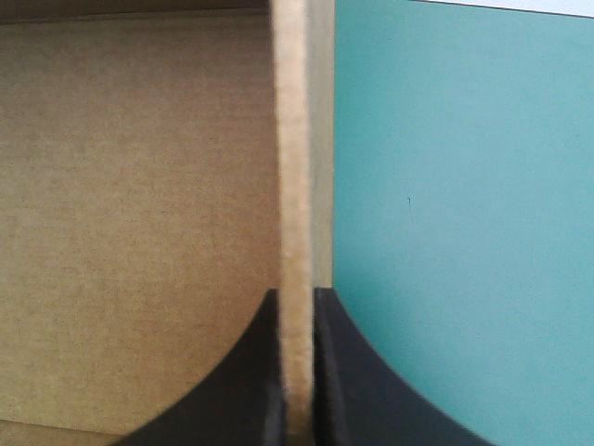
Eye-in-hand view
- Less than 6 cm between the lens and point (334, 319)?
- No.
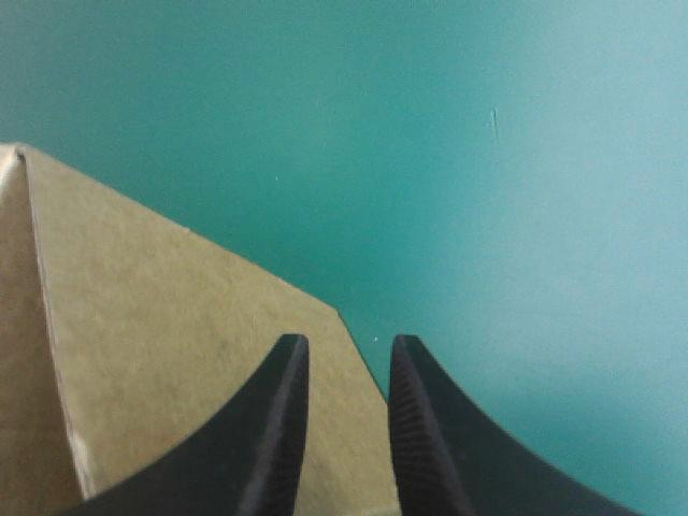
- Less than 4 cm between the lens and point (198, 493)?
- No.
